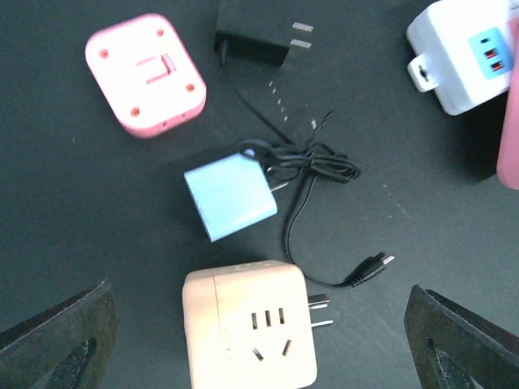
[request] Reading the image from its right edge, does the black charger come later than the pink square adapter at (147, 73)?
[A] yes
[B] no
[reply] B
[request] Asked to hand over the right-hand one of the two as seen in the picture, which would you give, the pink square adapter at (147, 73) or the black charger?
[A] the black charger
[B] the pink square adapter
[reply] A
